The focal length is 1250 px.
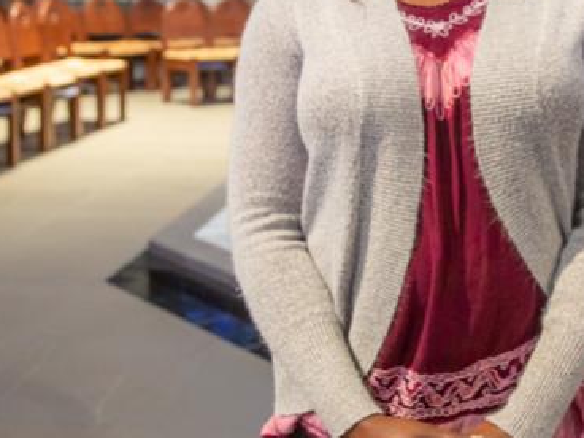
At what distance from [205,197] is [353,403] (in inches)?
186

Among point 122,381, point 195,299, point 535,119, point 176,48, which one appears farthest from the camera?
point 176,48

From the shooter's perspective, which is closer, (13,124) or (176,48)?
(13,124)

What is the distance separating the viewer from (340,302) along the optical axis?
1.41m

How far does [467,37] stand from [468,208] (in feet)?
0.62

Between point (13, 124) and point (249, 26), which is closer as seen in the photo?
point (249, 26)

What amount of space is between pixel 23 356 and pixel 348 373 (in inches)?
116

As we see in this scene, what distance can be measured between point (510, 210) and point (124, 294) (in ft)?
12.0

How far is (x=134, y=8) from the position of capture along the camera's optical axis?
11553 mm

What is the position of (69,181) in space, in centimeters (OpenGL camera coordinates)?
(-122, 21, -716)

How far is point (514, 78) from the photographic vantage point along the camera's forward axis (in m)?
1.31

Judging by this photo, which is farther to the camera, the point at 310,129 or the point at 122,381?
the point at 122,381

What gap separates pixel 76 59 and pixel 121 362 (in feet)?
18.7

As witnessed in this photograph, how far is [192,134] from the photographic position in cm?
892

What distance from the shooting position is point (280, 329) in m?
1.41

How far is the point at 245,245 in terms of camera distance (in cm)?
144

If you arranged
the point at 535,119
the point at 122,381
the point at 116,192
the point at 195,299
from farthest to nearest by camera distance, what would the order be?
the point at 116,192 → the point at 195,299 → the point at 122,381 → the point at 535,119

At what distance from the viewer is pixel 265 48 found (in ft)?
4.66

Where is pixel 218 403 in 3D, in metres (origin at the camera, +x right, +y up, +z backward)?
(-0.20, -0.53, -3.69)

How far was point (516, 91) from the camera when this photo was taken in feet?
4.30

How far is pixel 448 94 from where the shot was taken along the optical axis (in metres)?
1.34

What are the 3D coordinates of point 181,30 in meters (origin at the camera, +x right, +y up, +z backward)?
(-0.95, 1.63, -10.99)

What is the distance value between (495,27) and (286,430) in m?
0.52
